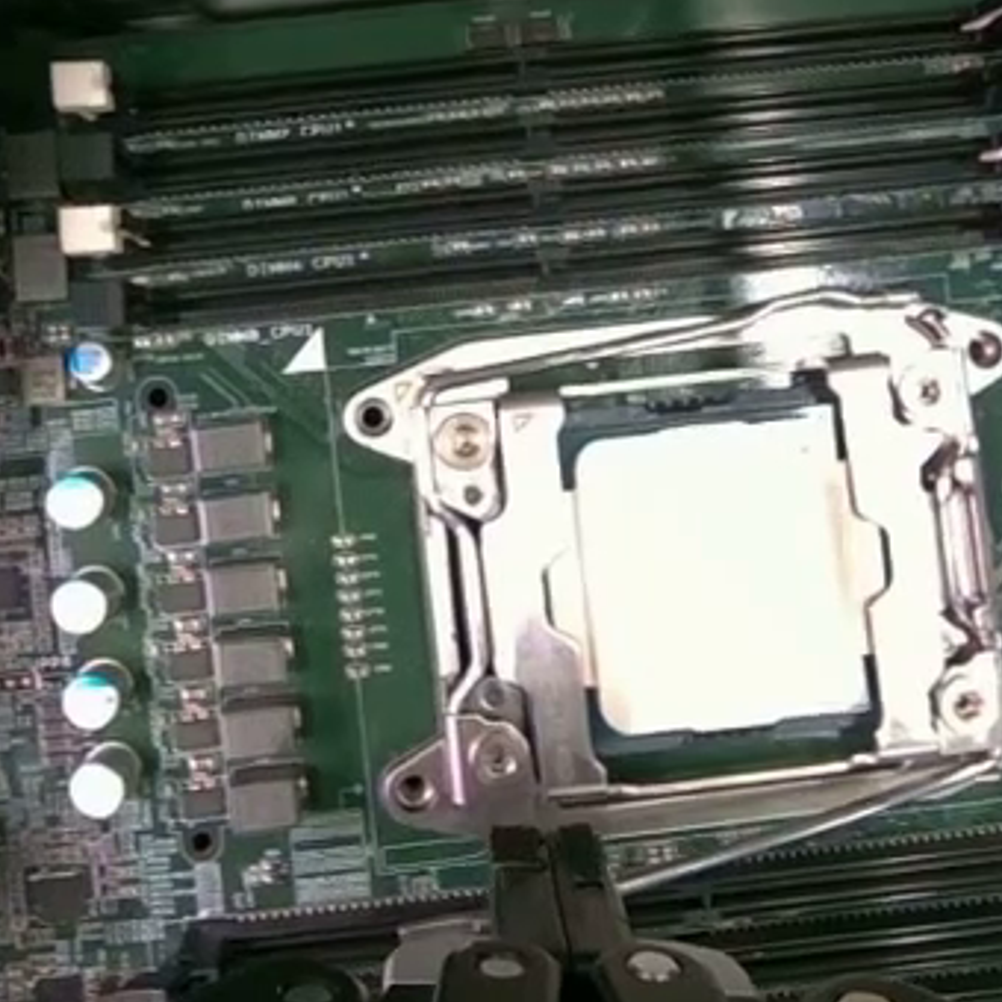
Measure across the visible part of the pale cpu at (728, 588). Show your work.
True size ≈ 4.4 cm
Endpoints: (706, 424), (748, 727)
Size in the image = √((748 - 706)² + (727 - 424)²) = 306 px
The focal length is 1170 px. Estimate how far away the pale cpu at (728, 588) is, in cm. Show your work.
Distance = focal length · true size / size in the image = 1170 · 4.4 / 306 = 16.8 cm
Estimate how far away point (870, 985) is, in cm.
9.4
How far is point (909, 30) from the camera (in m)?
0.179
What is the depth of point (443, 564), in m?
0.172
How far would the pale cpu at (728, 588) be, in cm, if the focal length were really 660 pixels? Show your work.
Distance = focal length · true size / size in the image = 660 · 4.4 / 306 = 9.5 cm
